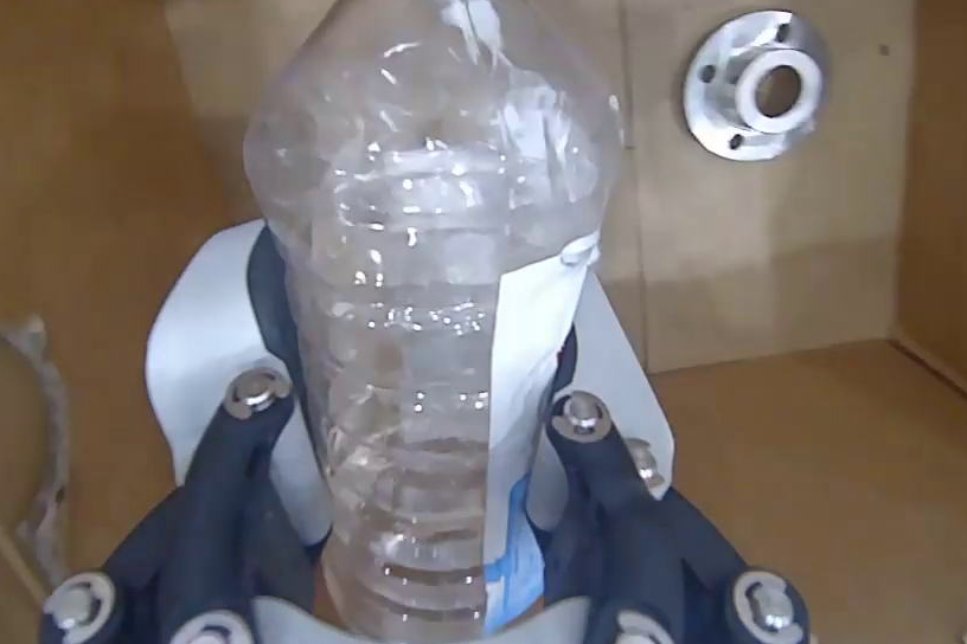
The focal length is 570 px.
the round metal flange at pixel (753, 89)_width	5.2 centimetres
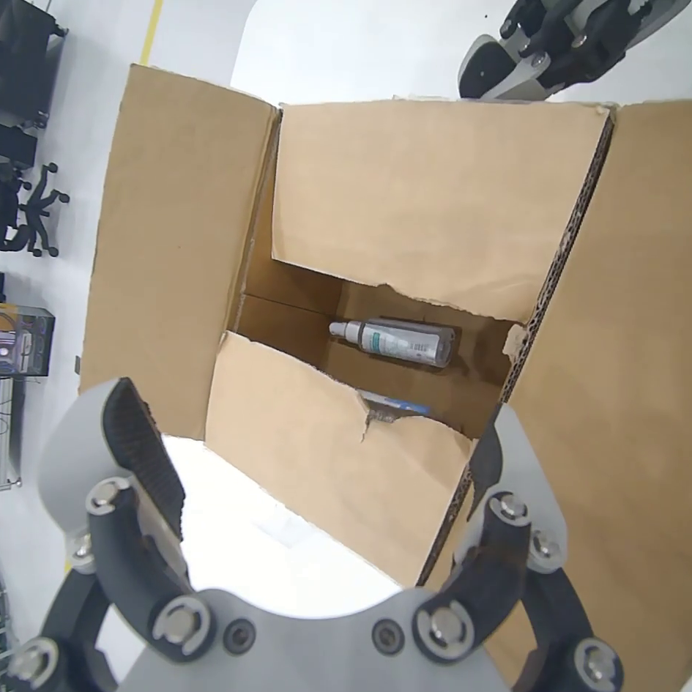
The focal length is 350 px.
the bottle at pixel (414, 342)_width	3.8 centimetres
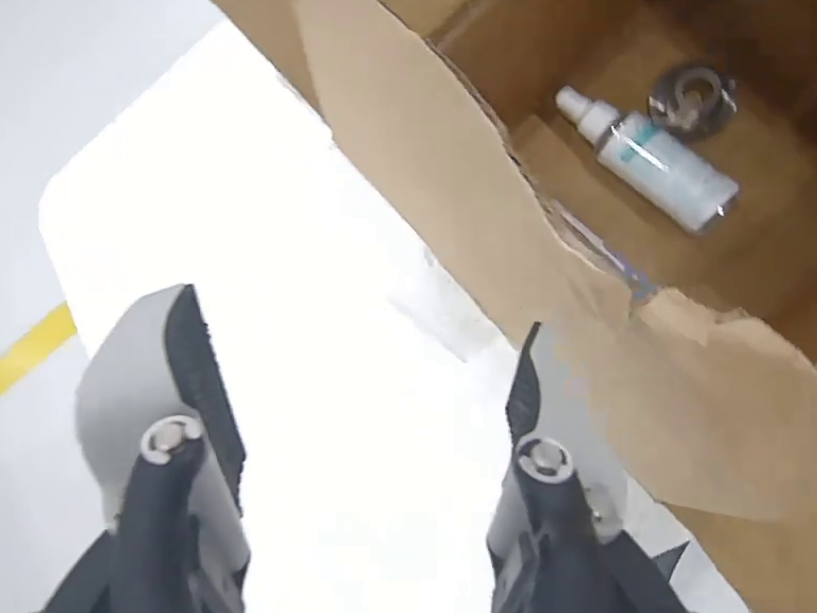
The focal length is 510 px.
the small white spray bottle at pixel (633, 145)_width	3.8 centimetres
